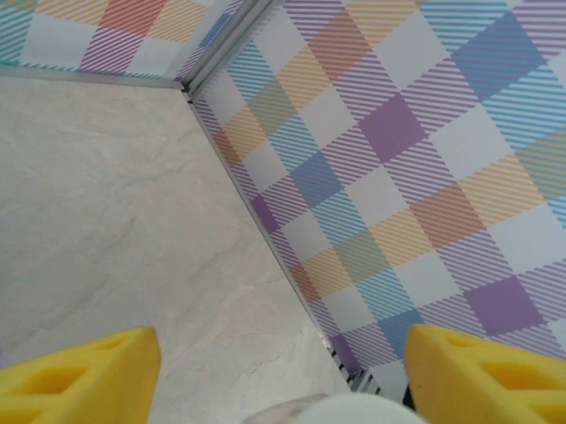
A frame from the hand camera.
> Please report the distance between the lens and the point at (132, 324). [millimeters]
about 432 millimeters
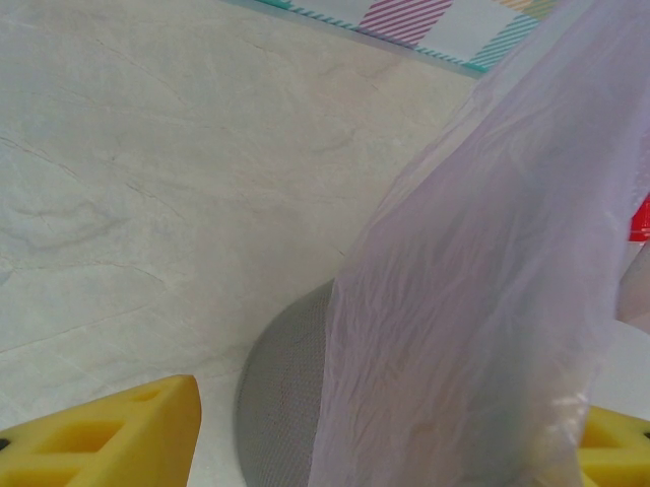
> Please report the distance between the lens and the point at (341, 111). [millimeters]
about 419 millimeters
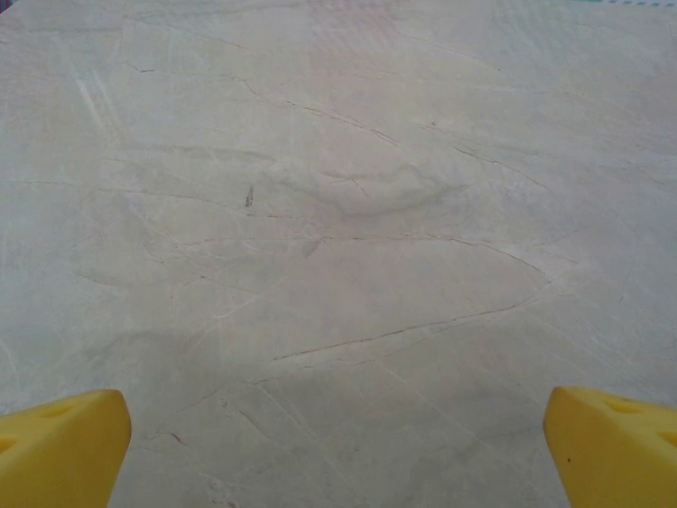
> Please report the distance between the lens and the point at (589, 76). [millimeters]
about 272 millimeters
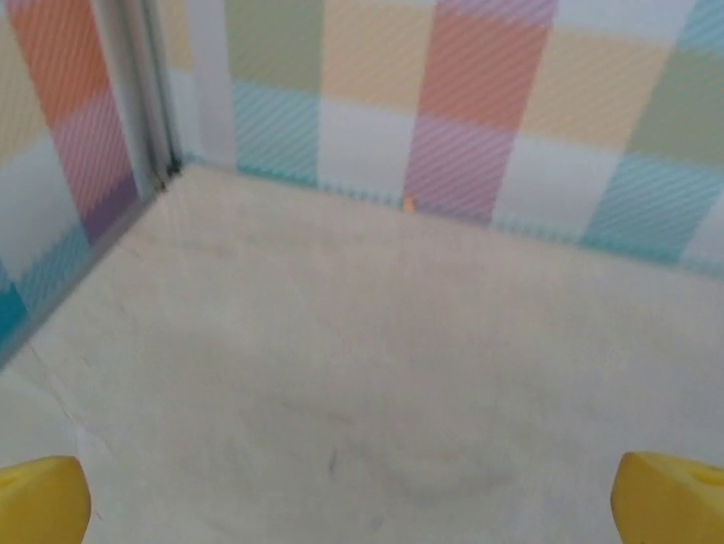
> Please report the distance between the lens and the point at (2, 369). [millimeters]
about 327 millimeters
